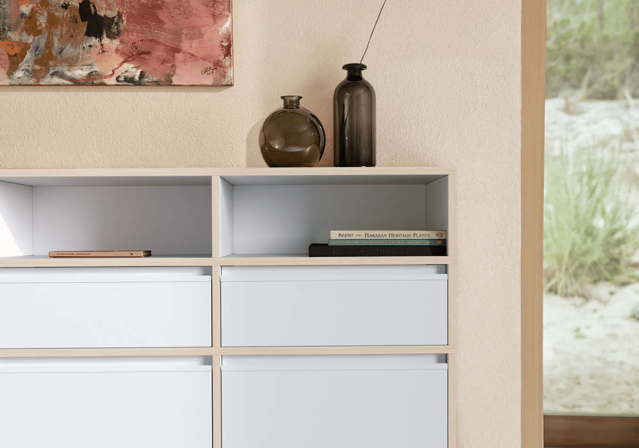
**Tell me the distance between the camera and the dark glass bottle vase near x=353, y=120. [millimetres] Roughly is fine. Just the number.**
1090

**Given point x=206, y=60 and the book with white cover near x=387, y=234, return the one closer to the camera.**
book with white cover near x=387, y=234

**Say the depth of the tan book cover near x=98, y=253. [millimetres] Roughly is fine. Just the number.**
988

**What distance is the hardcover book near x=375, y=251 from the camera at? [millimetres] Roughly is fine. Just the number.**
992

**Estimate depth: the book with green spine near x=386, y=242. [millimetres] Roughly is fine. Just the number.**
998

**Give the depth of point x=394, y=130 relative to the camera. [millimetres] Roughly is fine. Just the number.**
1203

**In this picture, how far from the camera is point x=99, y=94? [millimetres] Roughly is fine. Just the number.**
1206

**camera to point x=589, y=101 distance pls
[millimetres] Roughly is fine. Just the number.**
1280

